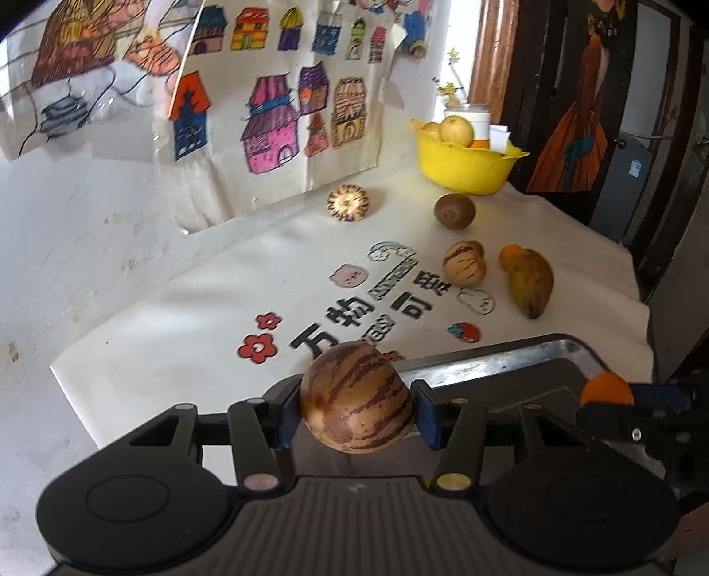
Q1. Would a person facing the camera see the striped melon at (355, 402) to the right of the small orange at (609, 388)?
A1. yes

Q2. Which direction, right or left from the camera's perspective, does the striped melon travel if someone pushes it directly toward the small orange at (609, 388)?
A2. right

Q3. In an unaltered print of this photo, which half, right or left, should you tell a friend to check for the part of the yellow bowl at (469, 170)?
A3. right

